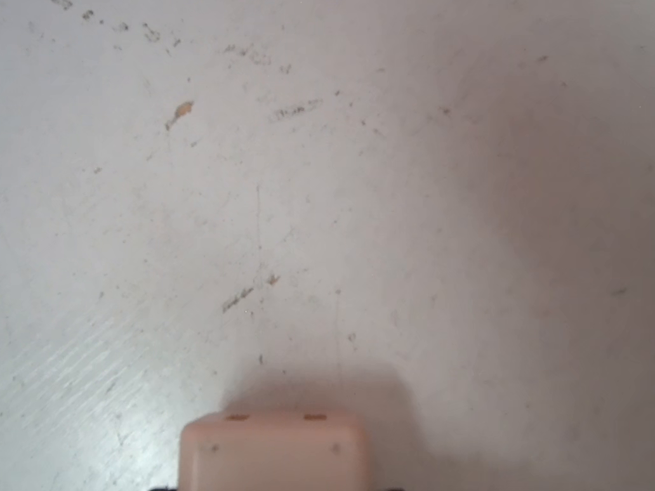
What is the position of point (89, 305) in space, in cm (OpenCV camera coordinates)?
(-6.7, 1.6, 11.3)

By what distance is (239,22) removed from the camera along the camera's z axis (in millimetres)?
131

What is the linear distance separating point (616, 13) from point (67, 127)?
0.526 ft

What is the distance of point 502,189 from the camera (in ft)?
0.392

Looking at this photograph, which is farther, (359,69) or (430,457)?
(359,69)

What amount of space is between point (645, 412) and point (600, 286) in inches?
1.15

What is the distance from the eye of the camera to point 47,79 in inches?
5.05

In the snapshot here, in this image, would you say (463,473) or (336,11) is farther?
(336,11)

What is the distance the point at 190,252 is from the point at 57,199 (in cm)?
4.4

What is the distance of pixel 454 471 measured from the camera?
0.346ft

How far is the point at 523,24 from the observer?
0.130 m

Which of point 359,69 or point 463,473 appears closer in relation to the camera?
point 463,473

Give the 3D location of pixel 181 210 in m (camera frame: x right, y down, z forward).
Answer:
(-0.042, -0.009, 0.119)

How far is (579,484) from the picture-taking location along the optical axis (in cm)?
10.5

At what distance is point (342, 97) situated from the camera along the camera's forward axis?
4.93 inches

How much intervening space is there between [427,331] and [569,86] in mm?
74

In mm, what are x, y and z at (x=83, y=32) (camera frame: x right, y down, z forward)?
(-77, -62, 131)

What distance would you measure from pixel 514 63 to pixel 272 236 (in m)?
0.081

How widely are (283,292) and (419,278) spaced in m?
0.036

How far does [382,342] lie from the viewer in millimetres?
111

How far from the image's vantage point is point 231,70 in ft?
0.418
